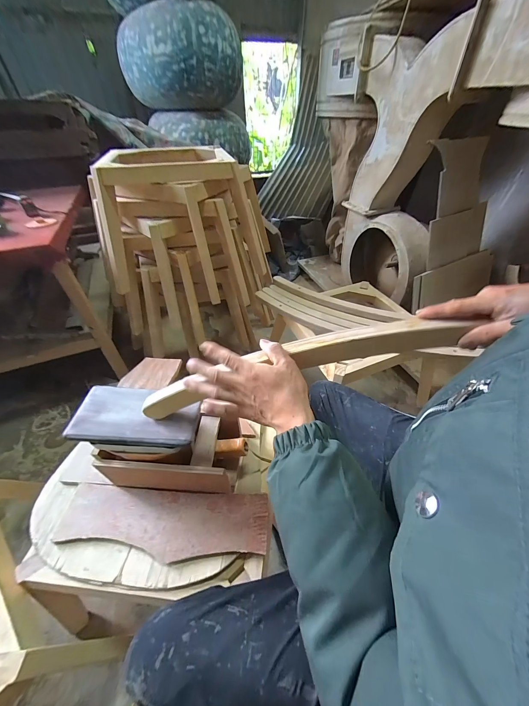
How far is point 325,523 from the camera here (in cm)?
23.2

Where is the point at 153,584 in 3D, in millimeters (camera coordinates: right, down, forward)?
(-192, 404, 468)

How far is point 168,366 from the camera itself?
0.815 metres

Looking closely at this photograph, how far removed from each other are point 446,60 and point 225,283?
1.039 meters

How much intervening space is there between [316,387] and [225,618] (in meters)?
0.474

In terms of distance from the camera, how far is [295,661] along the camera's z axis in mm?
299

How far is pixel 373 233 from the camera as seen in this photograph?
4.332 ft

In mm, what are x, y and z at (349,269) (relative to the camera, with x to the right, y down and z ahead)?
(523, -509, 1562)

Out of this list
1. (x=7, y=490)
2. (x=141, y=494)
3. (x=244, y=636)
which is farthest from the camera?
(x=7, y=490)

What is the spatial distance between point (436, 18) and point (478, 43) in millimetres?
574

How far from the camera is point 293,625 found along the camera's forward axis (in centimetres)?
32.8

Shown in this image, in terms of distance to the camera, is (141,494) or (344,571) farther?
(141,494)

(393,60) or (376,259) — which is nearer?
(393,60)

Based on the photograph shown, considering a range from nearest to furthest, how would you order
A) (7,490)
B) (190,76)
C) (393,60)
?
(7,490)
(393,60)
(190,76)

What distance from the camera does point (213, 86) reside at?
4.377 ft

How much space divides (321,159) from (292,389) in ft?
8.892

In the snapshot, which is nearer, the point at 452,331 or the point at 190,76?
the point at 452,331

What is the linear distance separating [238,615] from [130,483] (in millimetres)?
336

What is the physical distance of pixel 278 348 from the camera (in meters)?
0.359

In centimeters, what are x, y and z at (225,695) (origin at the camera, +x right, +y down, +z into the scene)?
(-4.1, 37.5, 28.7)

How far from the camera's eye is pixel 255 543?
1.598 feet

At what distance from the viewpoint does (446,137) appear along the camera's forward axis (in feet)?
3.305

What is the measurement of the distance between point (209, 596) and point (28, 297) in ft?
4.556
